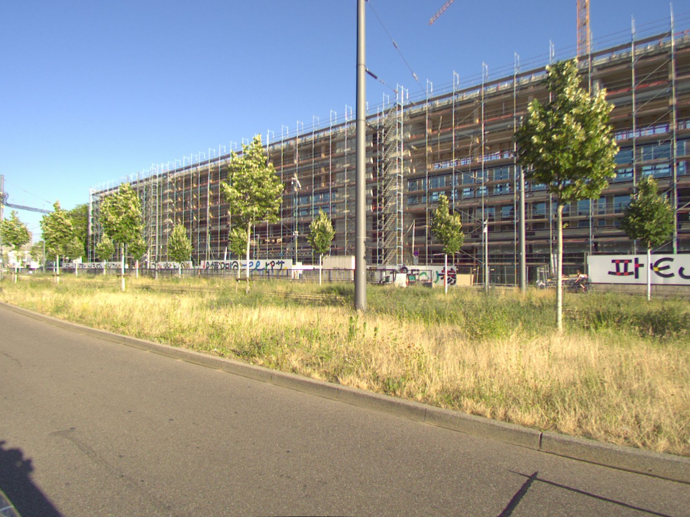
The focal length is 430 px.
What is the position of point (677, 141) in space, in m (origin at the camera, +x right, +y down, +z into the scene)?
(26.68, -9.21, 36.90)

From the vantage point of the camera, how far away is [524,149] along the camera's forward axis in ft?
32.5

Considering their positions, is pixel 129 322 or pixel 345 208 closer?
pixel 129 322

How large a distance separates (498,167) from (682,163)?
1437cm

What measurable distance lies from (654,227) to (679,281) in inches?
559

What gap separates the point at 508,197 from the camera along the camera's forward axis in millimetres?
44950

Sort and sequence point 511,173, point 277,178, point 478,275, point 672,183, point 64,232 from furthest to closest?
1. point 478,275
2. point 511,173
3. point 672,183
4. point 64,232
5. point 277,178

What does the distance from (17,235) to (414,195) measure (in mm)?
39314

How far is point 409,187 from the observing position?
54.1m

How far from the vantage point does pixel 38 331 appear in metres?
9.24

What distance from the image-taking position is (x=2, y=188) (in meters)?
36.9

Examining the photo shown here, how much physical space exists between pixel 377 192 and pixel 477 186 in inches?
646

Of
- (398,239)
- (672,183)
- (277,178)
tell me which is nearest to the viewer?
(277,178)

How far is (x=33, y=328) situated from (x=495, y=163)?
4273cm

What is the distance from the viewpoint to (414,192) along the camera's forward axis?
49366 mm

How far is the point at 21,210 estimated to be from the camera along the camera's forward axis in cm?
3823

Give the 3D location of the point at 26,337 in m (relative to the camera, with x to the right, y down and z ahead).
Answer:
(-6.73, 1.62, 8.62)

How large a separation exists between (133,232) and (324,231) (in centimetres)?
1479

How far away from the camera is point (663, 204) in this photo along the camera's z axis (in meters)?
20.4

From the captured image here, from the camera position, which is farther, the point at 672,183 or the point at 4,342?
the point at 672,183

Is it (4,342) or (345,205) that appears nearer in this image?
(4,342)

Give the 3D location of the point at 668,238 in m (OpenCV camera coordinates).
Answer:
(14.61, -0.92, 20.76)

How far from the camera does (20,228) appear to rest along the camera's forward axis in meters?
33.5
